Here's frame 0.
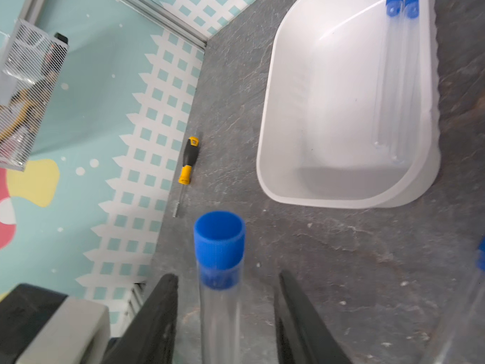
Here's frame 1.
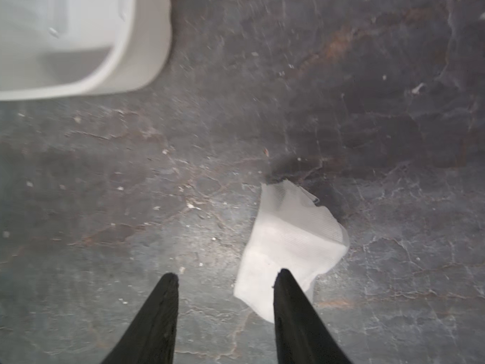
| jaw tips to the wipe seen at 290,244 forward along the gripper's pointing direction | 1.7 in |
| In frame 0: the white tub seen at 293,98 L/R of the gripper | right |
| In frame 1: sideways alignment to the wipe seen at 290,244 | right by 1.6 in |
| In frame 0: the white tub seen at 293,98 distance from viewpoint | 12.6 in |
